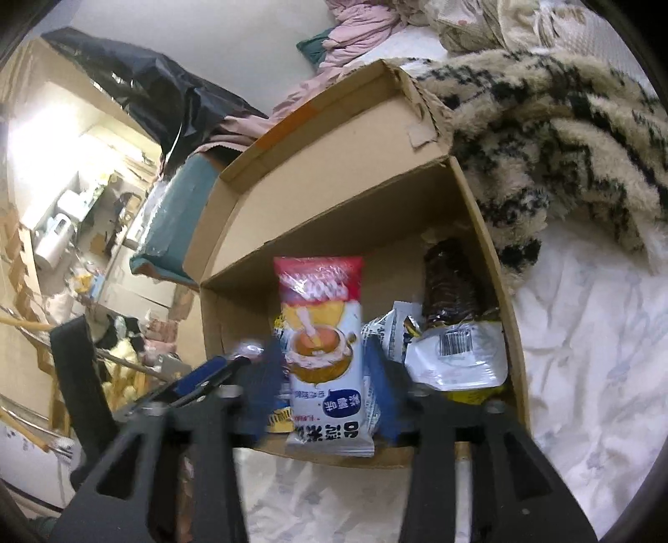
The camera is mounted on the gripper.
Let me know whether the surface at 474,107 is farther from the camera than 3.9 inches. Yes
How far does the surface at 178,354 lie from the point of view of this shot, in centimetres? I'd say 186.8 centimetres.
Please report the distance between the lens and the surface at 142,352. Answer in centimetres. About 178.6 centimetres.
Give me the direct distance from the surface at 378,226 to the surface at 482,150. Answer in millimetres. Estimated: 121 millimetres.
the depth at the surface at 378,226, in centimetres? Maybe 21.3 centimetres.
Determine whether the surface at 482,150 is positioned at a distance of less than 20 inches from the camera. Yes
